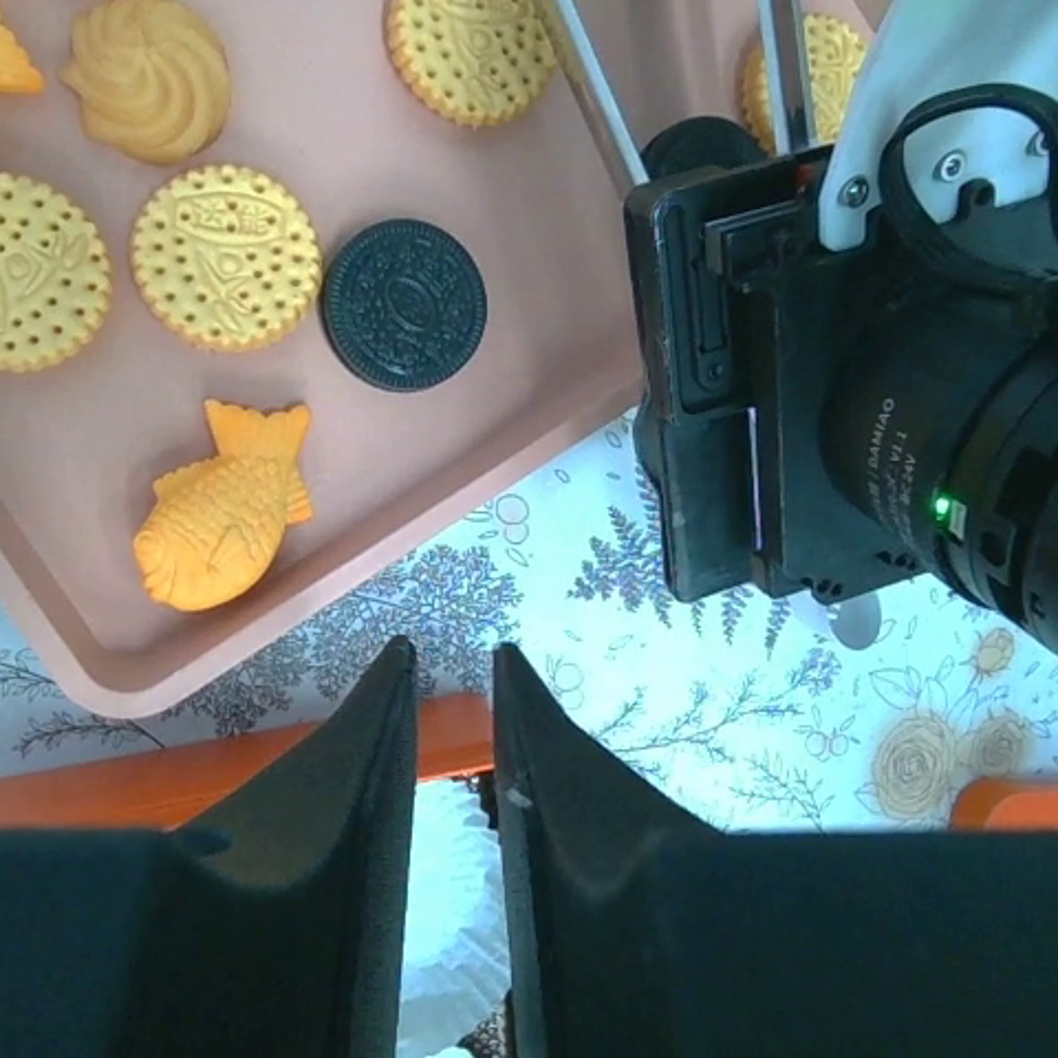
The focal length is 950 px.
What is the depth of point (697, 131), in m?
0.280
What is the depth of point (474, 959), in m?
0.299
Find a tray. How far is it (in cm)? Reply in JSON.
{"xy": [36, 452], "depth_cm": 24.5}
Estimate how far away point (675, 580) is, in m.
0.235
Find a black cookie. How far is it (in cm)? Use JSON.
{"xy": [406, 292], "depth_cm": 25.9}
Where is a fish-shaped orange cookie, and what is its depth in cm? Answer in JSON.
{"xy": [230, 501], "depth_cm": 24.4}
